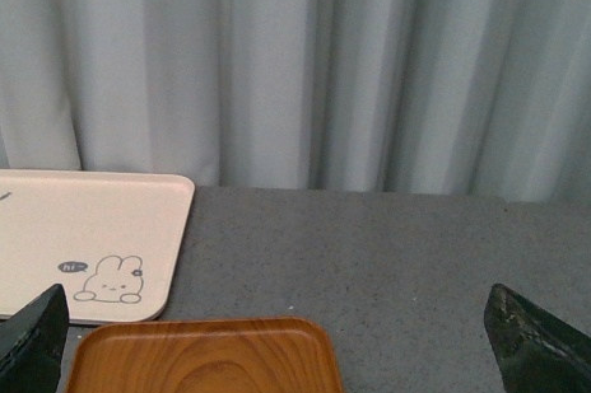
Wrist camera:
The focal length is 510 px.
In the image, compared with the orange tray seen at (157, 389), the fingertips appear higher.
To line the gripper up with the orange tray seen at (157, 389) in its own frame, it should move 64 mm left and 284 mm down.
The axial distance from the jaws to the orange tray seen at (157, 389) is 197 mm.
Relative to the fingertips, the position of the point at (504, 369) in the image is lower.
